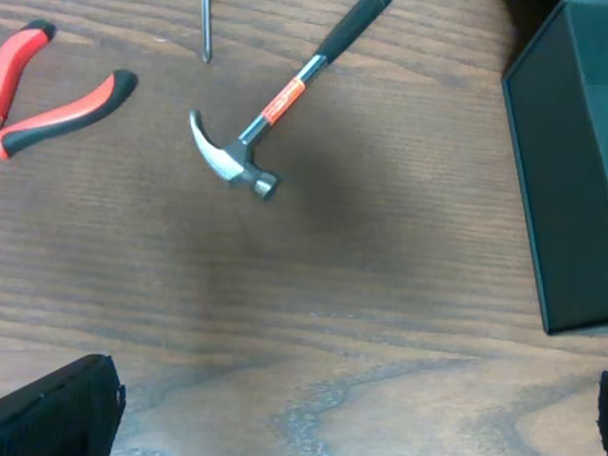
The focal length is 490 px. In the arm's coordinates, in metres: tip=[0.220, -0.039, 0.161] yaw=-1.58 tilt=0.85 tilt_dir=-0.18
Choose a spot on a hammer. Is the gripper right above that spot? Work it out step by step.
Hammer: at (229, 159)
Going straight down, the gripper lands at: (293, 397)
Gap right in the image ≈ -0.044 m
Gap up in the image ≈ 0.126 m
Image right, in the arm's axes = (cos(yaw), sin(yaw)) = (cos(-1.58), sin(-1.58)) = (-0.009, -1.000)
Image up, in the arm's axes = (-sin(yaw), cos(yaw)) = (1.000, -0.009)
Move = gap right × image right + gap up × image up = -0.044 × (-0.009, -1.000) + 0.126 × (1.000, -0.009) = (0.126, 0.043) m
New position = tip + move = (0.220, -0.039) + (0.126, 0.043) = (0.346, 0.004) m
Distance to move = √(0.126² + 0.043²) = 0.133 m
Lined up (within 0.02 m)? 0.133 ≥ 0.02, so no
